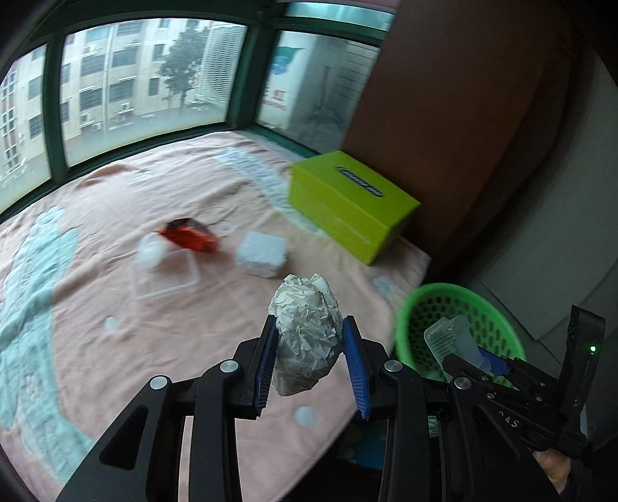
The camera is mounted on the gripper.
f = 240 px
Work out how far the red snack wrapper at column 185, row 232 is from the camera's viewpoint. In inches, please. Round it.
11
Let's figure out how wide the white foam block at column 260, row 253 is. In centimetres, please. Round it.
7
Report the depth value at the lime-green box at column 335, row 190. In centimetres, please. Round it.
36
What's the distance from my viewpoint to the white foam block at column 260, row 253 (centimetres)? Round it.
32
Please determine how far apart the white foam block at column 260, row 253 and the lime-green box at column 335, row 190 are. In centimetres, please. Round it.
15
